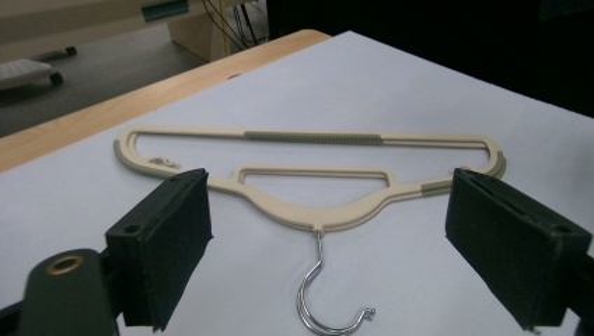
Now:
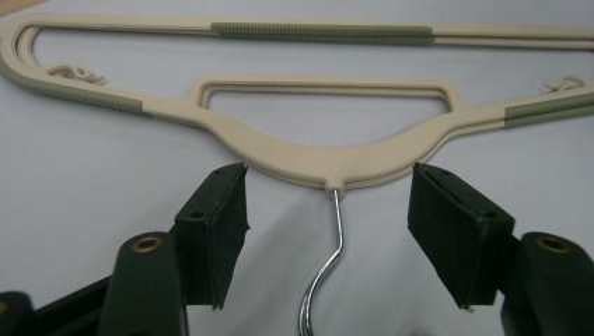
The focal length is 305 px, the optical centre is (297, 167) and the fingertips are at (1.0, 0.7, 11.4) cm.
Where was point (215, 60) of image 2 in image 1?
[246, 154]
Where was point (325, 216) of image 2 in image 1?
[312, 247]
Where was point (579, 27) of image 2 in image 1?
[471, 134]
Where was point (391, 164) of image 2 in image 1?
[351, 217]
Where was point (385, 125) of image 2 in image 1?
[350, 194]
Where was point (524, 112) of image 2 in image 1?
[433, 187]
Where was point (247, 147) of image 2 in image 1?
[267, 207]
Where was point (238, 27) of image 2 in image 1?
[260, 134]
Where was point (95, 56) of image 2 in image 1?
[174, 151]
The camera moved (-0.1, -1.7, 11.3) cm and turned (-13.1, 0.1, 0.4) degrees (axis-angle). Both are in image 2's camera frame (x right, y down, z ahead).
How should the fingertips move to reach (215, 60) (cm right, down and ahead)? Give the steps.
In image 1: (246, 154)
Lens distortion: small
Corrected for the turn = (246, 154) rotated by (13.1, -0.1, -0.4) degrees = (243, 83)
Shift in x = 243 - 215 = 28 px
Pixels from centre = 243 - 297 = -54 px
Depth = (focal length × move right - pixels from centre × move ahead) / shift = (305 × (-0.1) - (-54) × 11.3) / 28 = (-30.5 - (-610.2)) / 28 = 579.7 / 28 = 20.7 cm
Right of the camera = (x - centre x) × depth / focal length = (215 - 297) × 20.7 / 305 = -5.6 cm
Down from the camera = (y - centre y) × depth / focal length = (60 - 167) × 20.7 / 305 = -7.3 cm
Offset = (right, down, depth) - fingertips = (-5.6, -7.3, 20.7) - (1.0, 0.7, 11.4) = (-6.6, -8.0, 9.3) cm
Between the fingers? no
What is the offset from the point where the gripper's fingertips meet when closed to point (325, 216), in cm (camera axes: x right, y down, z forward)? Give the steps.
In image 1: (312, 247)
Lens distortion: small
Corrected for the turn = (312, 247) rotated by (13.1, -0.1, -0.4) degrees = (311, 175)
Shift in y = 175 - 216 = -41 px
Pixels from centre = 175 - 167 = 8 px
Depth = (focal length × move down - pixels from centre × move ahead) / shift = (305 × (-1.7) - 8 × 11.3) / (-41) = (-518.5 - 90.4) / (-41) = -608.9 / (-41) = 14.9 cm
Right of the camera = (x - centre x) × depth / focal length = (325 - 297) × 14.9 / 305 = 1.4 cm
Down from the camera = (y - centre y) × depth / focal length = (216 - 167) × 14.9 / 305 = 2.4 cm
Offset = (right, down, depth) - fingertips = (1.4, 2.4, 14.9) - (1.0, 0.7, 11.4) = (0.4, 1.7, 3.5) cm
Between the fingers? no
